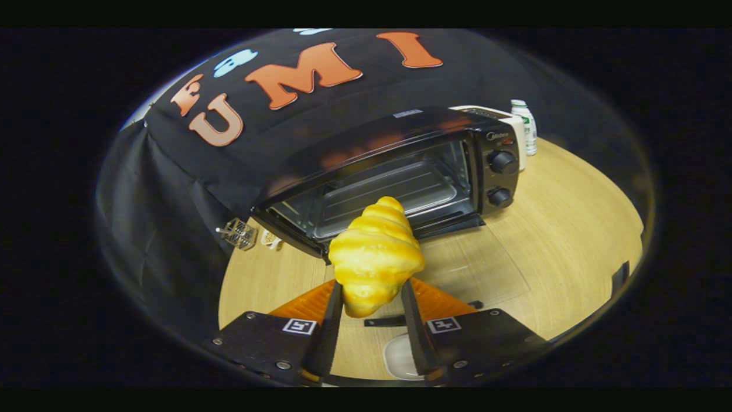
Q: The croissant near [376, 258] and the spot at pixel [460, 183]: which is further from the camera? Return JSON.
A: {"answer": "spot at pixel [460, 183]"}
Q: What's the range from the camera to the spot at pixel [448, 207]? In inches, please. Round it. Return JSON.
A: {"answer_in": 11}
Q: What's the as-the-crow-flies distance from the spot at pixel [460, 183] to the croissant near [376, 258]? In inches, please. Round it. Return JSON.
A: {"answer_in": 9}
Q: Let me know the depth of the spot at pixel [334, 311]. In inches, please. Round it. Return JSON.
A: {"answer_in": 4}
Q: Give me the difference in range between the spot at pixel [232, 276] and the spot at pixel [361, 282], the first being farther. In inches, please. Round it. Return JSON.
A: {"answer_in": 16}
